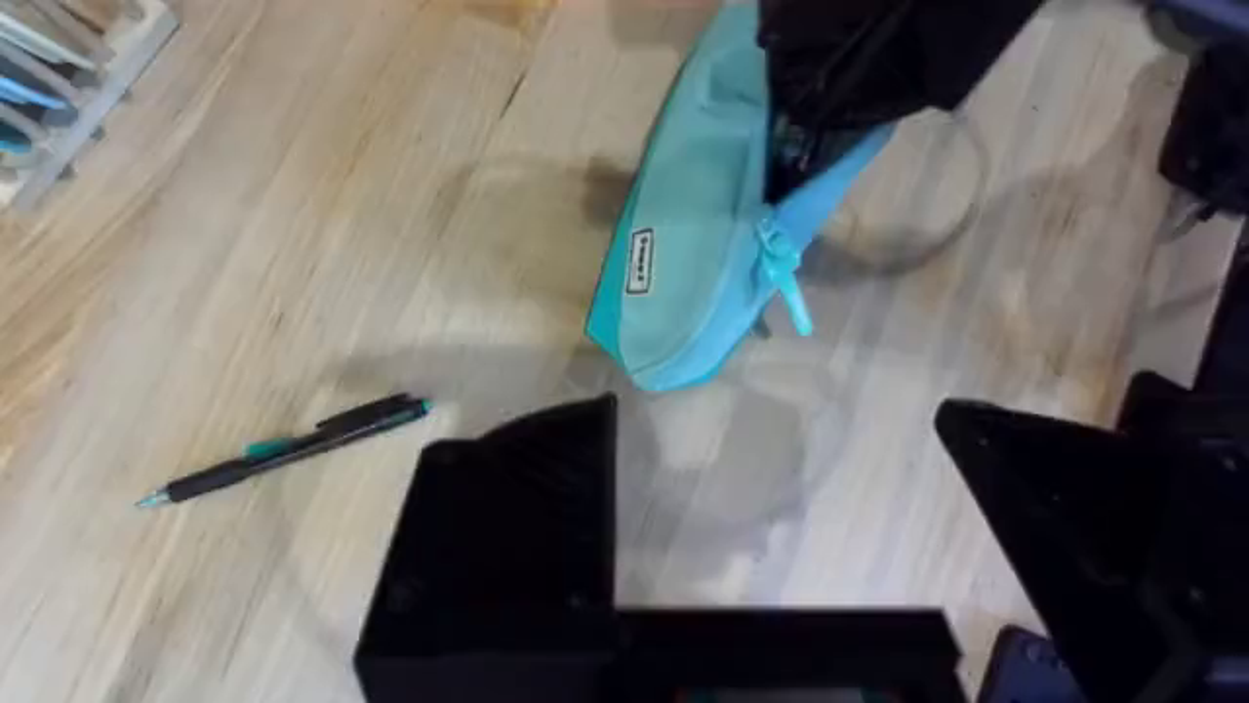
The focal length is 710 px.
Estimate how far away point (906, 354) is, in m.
0.417
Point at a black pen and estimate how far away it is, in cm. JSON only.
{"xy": [365, 420], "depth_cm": 36.2}
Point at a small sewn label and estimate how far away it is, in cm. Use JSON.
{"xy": [644, 237], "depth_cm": 34.9}
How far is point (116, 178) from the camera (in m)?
0.364
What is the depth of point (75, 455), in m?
0.349
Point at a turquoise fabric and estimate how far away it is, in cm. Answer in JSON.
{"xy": [705, 254], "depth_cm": 32.5}
